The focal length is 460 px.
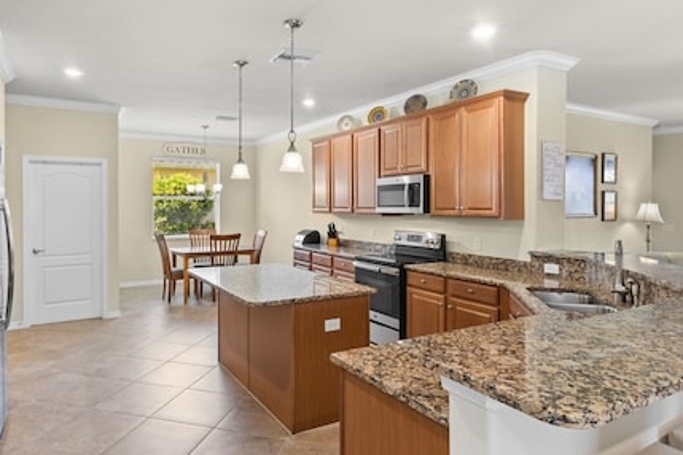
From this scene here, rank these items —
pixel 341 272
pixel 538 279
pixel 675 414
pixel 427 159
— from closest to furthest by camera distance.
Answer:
1. pixel 675 414
2. pixel 538 279
3. pixel 427 159
4. pixel 341 272

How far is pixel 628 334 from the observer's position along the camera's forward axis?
137 centimetres

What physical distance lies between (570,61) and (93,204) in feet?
16.7

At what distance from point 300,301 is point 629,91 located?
4.34 metres

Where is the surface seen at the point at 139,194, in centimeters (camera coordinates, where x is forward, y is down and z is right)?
(754, -55, -346)

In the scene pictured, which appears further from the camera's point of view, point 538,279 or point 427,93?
point 427,93

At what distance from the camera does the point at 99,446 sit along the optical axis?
2.64 metres

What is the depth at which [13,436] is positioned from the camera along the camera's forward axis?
2.67m

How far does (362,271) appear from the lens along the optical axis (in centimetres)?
496

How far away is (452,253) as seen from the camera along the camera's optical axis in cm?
465

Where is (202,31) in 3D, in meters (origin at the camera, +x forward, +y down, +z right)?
(3.07, -1.37, -0.97)

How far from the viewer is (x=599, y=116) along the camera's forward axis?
6.26 m

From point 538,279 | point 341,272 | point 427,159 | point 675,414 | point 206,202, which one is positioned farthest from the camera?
point 206,202

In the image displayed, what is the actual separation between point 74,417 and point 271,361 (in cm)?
134

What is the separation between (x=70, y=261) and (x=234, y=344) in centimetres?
273

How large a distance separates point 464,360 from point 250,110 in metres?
5.18

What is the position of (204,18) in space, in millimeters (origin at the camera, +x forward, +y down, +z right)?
(2851, -1355, -892)

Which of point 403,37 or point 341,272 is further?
point 341,272

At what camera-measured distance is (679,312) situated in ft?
5.45

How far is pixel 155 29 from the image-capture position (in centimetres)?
302

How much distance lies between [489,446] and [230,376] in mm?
3094

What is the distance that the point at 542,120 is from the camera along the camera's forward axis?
154 inches

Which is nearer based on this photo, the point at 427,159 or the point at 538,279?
the point at 538,279
